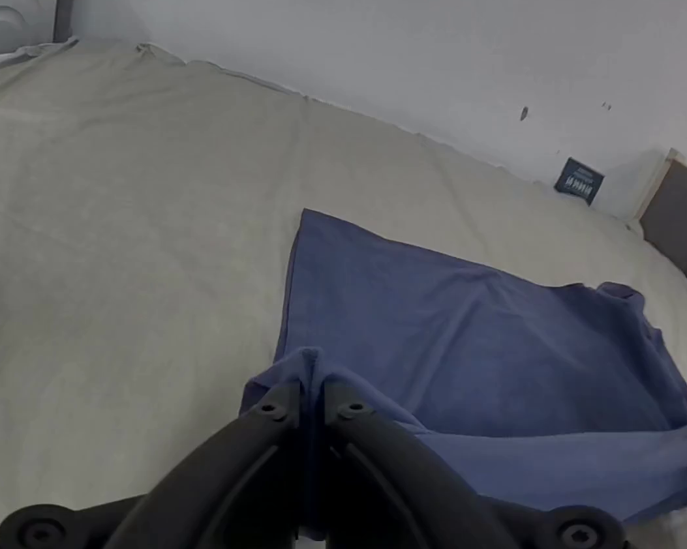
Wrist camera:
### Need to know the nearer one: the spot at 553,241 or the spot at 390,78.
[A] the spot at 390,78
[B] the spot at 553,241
B

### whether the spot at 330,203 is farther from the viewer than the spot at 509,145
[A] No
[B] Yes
A

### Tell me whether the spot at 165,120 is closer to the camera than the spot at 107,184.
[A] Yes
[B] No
B

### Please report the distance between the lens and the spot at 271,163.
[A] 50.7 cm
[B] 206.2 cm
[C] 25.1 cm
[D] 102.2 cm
A

